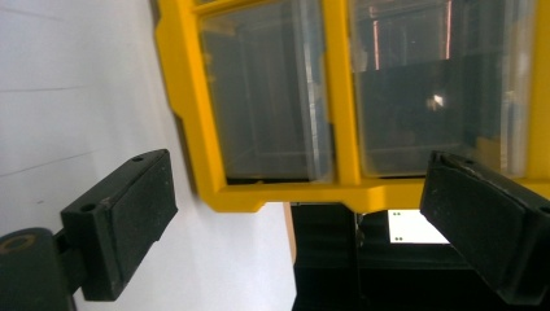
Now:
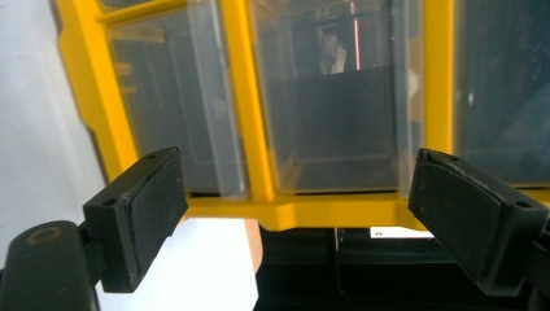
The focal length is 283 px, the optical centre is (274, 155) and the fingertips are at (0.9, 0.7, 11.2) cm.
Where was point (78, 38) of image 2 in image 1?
[176, 27]
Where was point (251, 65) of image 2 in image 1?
[346, 51]
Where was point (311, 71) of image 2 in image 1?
[393, 60]
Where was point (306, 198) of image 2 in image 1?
[395, 181]
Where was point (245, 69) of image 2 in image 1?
[341, 55]
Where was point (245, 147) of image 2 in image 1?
[336, 131]
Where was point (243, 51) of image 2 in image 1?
[340, 37]
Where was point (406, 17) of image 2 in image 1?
[512, 0]
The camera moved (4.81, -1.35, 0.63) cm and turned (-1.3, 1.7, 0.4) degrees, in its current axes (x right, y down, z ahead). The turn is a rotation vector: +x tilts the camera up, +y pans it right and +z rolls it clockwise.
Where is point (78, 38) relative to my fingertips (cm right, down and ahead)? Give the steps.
Same point in image 1: (176, 27)
Lens distortion: small
Without the rotation = (176, 27) rotated by (1.3, -1.7, -0.4) degrees = (164, 18)
Parallax in x = 164 − 78 = 86 px
Pixels from centre = 164 − 274 = -110 px
Depth = (focal length × move right − pixels from centre × move ahead) ÷ parallax = (283 × 4.81 − (-110) × 0.63) ÷ 86 = (1361.23 − (-69.3)) ÷ 86 = 1430.53 ÷ 86 = 16.6 cm
Right of the camera ≈ -11.6 cm
Down from the camera ≈ -7.0 cm
Offset = (right, down, depth) − fingertips = (-11.6, -7.0, 16.6) − (0.9, 0.7, 11.2) = (-12.5, -7.7, 5.4) cm
Between the fingers? no
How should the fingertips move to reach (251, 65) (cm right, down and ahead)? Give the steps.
Same point in image 1: (346, 51)
Lens distortion: small
Without the rotation = (346, 51) rotated by (1.3, -1.7, -0.4) degrees = (337, 44)
Parallax in x = 337 − 251 = 86 px
Pixels from centre = 337 − 274 = 63 px
Depth = (focal length × move right − pixels from centre × move ahead) ÷ parallax = (283 × 4.81 − 63 × 0.63) ÷ 86 = (1361.23 − 39.69) ÷ 86 = 1321.54 ÷ 86 = 15.4 cm
Right of the camera = (x − centre x) × depth ÷ focal length = (251 − 274) × 15.4 ÷ 283 = -1.3 cm
Down from the camera = (y − centre y) × depth ÷ focal length = (65 − 155) × 15.4 ÷ 283 = -4.9 cm
Offset = (right, down, depth) − fingertips = (-1.3, -4.9, 15.4) − (0.9, 0.7, 11.2) = (-2.2, -5.6, 4.2) cm
Between the fingers? no
